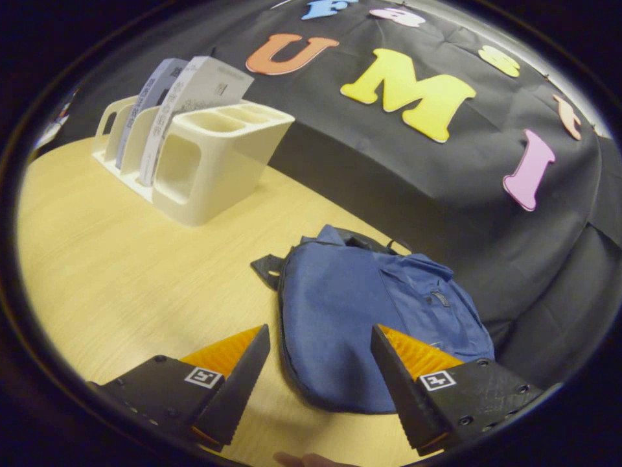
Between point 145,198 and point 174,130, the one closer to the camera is point 174,130.
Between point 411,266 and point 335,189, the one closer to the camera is point 411,266.
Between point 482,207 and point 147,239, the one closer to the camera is point 147,239.
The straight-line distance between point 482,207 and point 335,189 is 46.7 cm.
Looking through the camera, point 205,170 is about 21.9 cm away.
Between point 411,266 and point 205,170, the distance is 35.0 cm.
